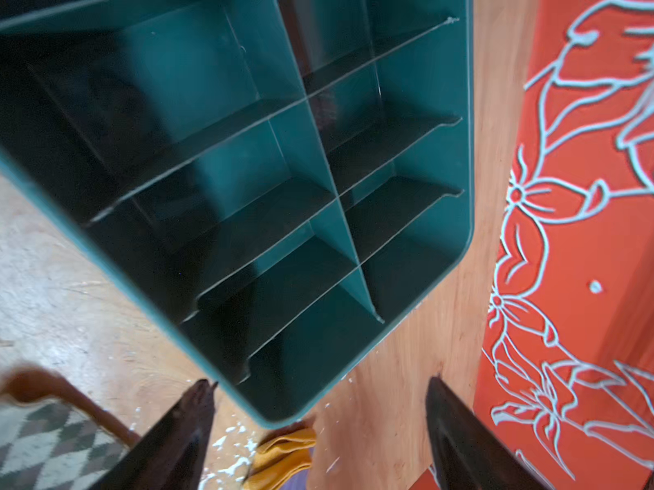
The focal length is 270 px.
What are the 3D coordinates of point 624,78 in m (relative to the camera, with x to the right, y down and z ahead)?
(0.353, -0.185, 0.333)

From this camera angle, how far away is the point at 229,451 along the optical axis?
0.304 meters

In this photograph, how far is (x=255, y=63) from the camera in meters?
0.169

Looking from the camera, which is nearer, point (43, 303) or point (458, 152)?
point (43, 303)

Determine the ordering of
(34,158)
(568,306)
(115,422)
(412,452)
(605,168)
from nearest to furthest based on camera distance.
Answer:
(34,158) → (115,422) → (605,168) → (568,306) → (412,452)

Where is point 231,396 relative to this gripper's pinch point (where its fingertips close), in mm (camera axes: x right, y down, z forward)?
(-52, 35, 67)

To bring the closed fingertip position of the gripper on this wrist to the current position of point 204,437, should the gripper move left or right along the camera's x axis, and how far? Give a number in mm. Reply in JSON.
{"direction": "left", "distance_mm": 35}

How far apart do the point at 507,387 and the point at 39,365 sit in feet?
2.765

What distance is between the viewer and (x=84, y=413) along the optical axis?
0.636 feet

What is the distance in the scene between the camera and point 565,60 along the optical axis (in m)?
0.365

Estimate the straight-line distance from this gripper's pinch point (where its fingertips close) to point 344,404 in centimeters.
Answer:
35.2

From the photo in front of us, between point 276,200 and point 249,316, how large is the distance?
0.279ft

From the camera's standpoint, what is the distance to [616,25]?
0.320 metres

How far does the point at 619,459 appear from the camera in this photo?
54.2 centimetres

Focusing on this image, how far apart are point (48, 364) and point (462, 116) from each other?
0.329 metres

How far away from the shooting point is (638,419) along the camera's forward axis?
484 millimetres

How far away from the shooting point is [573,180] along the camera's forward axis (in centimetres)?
41.6

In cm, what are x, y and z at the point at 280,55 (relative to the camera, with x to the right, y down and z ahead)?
(-2.4, -9.2, 13.9)

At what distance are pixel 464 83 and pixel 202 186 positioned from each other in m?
0.194

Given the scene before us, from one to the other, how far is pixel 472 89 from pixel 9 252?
0.994ft

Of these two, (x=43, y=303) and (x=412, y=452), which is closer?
(x=43, y=303)

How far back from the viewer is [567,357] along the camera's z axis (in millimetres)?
538

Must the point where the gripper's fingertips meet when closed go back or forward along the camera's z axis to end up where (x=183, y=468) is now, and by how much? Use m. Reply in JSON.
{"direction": "back", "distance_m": 0.017}

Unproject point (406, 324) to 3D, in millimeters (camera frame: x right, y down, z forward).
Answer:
(120, 112, 425)

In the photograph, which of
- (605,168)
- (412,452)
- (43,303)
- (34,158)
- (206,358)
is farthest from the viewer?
(412,452)

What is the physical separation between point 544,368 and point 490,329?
111 mm

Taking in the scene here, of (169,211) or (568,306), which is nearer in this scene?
(169,211)
